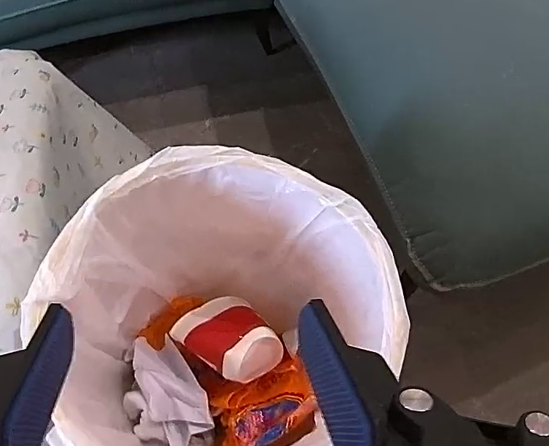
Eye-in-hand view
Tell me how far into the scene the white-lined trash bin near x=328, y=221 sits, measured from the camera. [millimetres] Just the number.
347
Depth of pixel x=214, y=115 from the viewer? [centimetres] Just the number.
101.6
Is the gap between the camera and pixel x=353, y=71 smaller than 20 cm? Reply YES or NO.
NO
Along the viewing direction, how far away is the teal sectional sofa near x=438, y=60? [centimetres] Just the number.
55.1
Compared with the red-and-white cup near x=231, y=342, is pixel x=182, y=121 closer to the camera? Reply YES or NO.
NO
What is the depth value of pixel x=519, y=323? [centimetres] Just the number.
80.2
